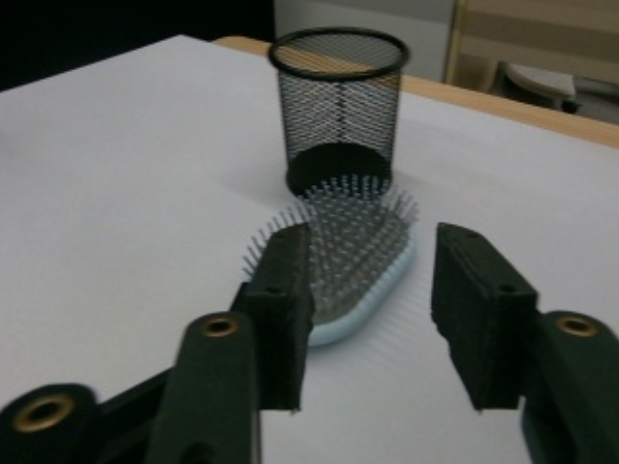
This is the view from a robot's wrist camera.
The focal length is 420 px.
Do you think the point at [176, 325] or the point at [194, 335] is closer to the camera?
The point at [194, 335].
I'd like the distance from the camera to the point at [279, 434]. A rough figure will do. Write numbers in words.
One hundred eighty-three millimetres.
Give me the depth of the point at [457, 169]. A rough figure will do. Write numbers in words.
Three hundred thirty-two millimetres.
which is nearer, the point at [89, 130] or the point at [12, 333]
The point at [12, 333].
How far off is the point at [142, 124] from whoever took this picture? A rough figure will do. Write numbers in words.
Four hundred eleven millimetres.
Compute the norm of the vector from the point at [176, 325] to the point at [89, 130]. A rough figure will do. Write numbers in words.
Two hundred sixty-seven millimetres.
